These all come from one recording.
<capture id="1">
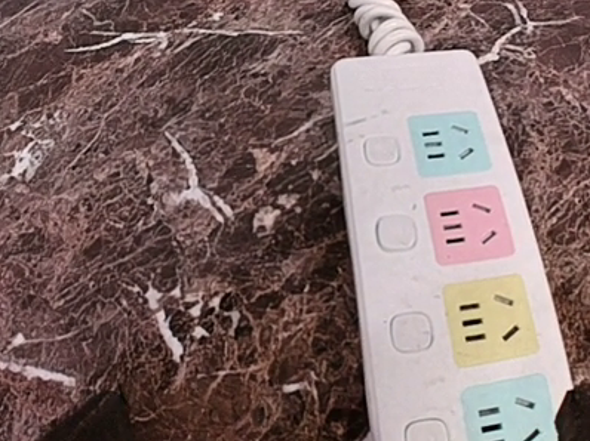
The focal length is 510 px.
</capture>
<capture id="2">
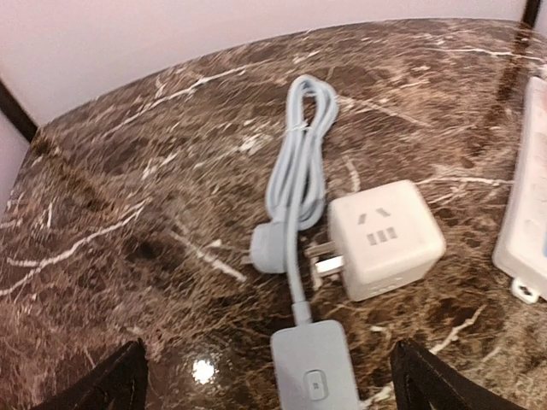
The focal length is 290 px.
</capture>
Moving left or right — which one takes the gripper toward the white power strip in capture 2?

right

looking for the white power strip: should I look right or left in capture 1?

right

